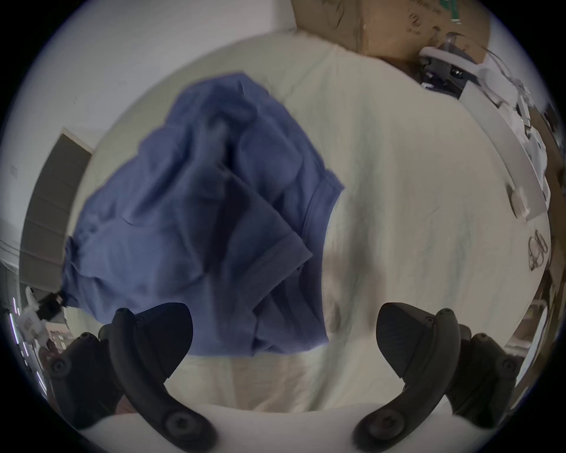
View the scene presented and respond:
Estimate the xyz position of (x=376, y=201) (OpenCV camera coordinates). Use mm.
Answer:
(74, -20, 118)

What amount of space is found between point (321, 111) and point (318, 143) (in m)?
0.053

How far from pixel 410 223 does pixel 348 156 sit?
78 mm

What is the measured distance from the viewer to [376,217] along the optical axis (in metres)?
0.115

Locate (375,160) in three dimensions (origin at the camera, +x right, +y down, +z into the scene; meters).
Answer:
(0.083, -0.059, 0.127)

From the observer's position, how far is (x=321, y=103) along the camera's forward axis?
6.21 inches

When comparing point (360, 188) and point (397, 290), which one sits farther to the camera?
point (360, 188)

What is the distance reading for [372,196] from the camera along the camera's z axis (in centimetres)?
12.0

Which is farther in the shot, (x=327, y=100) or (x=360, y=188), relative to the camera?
(x=327, y=100)

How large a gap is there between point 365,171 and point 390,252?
0.069 metres

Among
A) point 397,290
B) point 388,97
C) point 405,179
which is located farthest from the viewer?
point 388,97

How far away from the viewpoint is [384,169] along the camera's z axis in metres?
0.124

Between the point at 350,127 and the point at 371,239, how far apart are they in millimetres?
114

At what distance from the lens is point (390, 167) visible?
123 millimetres

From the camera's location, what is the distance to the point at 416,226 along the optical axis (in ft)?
0.350

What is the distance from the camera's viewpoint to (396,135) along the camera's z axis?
0.431 ft

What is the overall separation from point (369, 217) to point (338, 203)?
27 mm

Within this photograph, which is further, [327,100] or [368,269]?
[327,100]

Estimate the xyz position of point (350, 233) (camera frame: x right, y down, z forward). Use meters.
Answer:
(0.051, 0.005, 0.120)

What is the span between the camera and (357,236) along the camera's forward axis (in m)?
0.118

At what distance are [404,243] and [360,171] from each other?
69 millimetres

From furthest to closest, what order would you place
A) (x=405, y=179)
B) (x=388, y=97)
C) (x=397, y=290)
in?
(x=388, y=97), (x=405, y=179), (x=397, y=290)

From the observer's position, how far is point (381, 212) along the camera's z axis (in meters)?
0.115
